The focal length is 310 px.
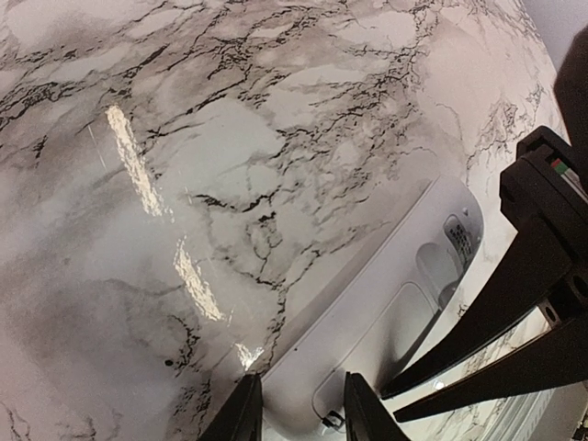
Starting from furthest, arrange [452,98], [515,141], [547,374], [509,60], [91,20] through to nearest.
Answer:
[509,60]
[515,141]
[452,98]
[91,20]
[547,374]

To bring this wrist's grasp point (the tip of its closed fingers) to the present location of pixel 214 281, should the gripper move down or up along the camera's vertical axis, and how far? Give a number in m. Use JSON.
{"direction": "up", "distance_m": 0.035}

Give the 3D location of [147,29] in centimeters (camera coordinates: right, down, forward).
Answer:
(-5.8, -7.5, 9.2)

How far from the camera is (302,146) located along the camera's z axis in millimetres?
119

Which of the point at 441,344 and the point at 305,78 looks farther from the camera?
the point at 305,78

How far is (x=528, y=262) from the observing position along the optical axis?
6.9 centimetres

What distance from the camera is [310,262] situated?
11.8cm

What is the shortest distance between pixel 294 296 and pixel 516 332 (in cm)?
20.6

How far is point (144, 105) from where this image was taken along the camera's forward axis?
92mm

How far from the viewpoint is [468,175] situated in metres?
0.171

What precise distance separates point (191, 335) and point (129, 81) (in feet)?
0.298

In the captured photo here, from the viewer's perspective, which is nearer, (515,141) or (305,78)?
(305,78)

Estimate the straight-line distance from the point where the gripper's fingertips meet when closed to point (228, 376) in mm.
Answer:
27

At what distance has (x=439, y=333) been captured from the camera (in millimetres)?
151

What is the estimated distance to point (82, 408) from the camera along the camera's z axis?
7.5 cm

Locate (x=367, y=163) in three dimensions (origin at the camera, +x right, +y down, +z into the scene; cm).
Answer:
(3.0, -2.8, 13.4)

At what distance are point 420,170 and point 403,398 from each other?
0.388 feet

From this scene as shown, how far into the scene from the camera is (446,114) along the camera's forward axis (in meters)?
0.166

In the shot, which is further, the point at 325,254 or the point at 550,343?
the point at 325,254

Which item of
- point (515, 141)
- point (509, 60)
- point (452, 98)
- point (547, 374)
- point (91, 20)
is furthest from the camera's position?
point (509, 60)

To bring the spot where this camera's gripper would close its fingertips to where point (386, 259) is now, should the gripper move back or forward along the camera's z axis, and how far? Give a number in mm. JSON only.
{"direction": "forward", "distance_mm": 26}

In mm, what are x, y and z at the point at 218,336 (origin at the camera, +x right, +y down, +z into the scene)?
(-28, 38, 100)

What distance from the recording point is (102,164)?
3.37 inches

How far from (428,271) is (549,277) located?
5.6 centimetres

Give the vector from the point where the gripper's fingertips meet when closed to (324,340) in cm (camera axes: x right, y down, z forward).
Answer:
(0.8, -1.3, 1.1)

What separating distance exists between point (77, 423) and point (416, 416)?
0.118 m
